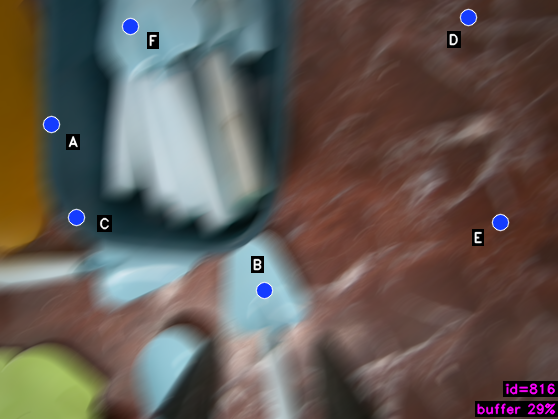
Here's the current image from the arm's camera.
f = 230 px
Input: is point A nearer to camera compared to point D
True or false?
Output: True.
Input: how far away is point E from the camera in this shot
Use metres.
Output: About 0.209 m.
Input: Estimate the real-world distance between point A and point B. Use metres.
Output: About 0.199 m.
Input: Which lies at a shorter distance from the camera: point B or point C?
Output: Point C.
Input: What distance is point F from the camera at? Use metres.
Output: About 0.156 m.
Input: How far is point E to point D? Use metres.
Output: About 0.159 m.
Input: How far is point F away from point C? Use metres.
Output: About 0.130 m.
